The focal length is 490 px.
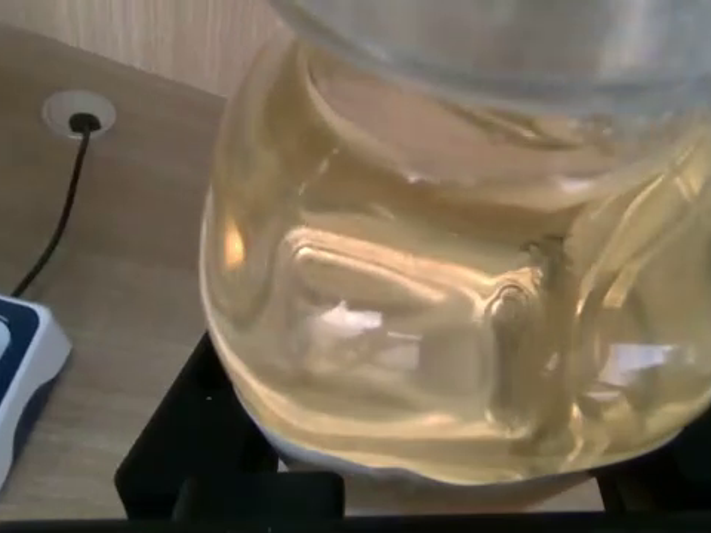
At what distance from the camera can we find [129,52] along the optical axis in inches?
17.49

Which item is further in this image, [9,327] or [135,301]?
[135,301]

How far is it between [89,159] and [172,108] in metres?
0.093

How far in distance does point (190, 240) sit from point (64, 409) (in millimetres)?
157

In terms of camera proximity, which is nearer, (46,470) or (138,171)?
(46,470)

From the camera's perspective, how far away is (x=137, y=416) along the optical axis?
0.340 metres

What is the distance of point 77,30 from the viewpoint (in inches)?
16.91

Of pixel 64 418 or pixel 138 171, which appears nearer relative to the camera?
pixel 64 418

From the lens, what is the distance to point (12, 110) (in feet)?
1.373

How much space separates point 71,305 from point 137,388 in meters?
0.079

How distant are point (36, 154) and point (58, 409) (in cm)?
21.3

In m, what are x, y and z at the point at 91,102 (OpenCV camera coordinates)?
(-0.239, -0.148, 0.447)

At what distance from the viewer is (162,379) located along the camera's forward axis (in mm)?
358

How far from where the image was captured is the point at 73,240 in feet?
1.263

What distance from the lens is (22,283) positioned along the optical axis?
35.5cm

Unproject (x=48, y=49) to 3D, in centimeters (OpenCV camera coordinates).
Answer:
(-27.7, -19.6, 44.7)

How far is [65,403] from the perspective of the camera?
33.0 cm

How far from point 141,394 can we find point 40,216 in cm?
16.3

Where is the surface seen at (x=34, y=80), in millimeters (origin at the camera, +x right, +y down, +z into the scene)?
(-284, -165, 440)

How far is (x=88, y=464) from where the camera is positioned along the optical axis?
317mm

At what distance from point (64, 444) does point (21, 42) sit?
1.168 feet
